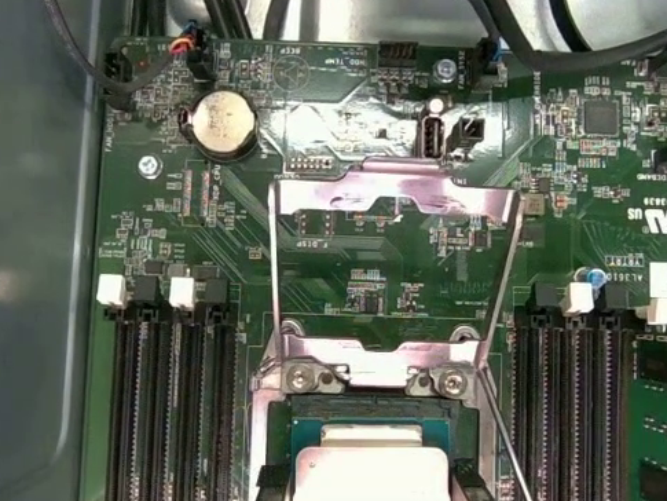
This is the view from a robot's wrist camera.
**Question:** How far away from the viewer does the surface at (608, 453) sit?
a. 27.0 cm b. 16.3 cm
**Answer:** b. 16.3 cm

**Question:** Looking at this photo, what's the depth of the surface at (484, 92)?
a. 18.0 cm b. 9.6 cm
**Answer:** a. 18.0 cm

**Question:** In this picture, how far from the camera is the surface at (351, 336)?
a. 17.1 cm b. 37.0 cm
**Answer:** a. 17.1 cm

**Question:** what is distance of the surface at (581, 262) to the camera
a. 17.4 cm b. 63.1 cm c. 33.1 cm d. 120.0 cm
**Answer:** a. 17.4 cm

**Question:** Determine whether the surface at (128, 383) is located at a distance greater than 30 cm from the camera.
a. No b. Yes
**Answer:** a. No

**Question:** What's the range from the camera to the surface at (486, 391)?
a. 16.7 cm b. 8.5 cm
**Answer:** a. 16.7 cm

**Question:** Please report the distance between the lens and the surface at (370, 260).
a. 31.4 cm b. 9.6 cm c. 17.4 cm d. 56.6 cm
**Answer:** c. 17.4 cm

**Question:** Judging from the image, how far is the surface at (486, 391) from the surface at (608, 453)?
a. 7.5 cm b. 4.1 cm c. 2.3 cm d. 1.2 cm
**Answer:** b. 4.1 cm

